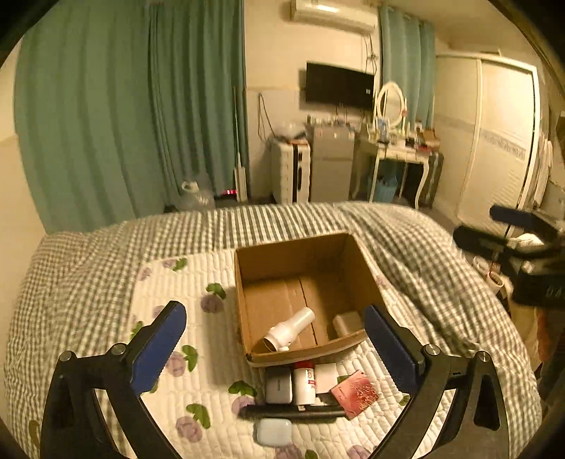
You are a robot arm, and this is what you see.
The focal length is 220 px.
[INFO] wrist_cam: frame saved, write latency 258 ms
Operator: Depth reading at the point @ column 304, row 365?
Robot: 30.2 centimetres.
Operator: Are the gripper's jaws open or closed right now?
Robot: The gripper is open.
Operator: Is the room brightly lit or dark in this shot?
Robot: Brightly lit
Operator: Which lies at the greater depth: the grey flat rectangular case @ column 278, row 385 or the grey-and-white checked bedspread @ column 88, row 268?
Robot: The grey-and-white checked bedspread.
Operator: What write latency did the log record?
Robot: 258 ms
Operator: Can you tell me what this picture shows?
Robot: A gripper reaches over a bed with an open cardboard box and several small items on it, in a bedroom with green curtains, a wall-mounted TV and a white vanity table.
